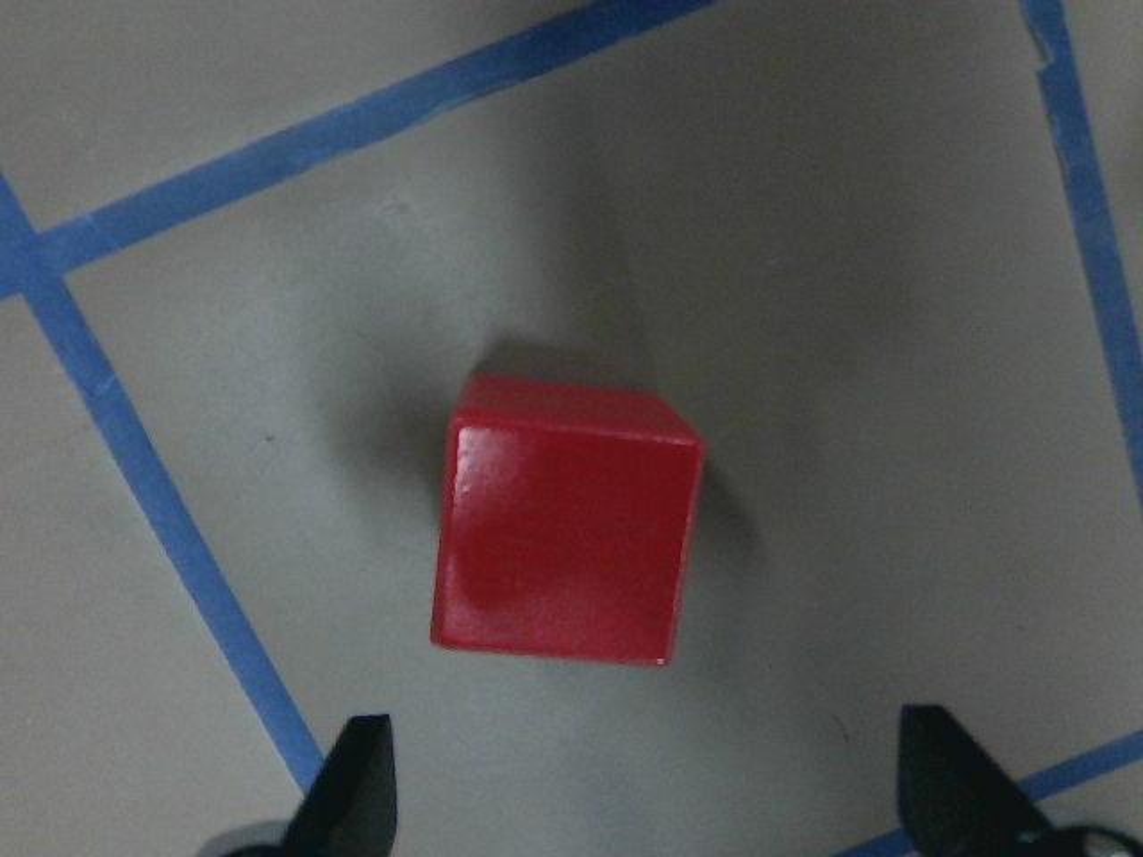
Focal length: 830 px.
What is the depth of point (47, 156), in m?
0.182
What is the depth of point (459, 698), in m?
0.220
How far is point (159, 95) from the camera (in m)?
0.181
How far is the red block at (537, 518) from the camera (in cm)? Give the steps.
True size ~ 4.7 cm
Edge pixels: (442, 508), (687, 535)
Apparent size = sqrt((687 - 442)**2 + (535 - 508)**2) = 246 px
Distance = focal length * true size / apparent size = 830 * 4.7 / 246 = 15.9 cm
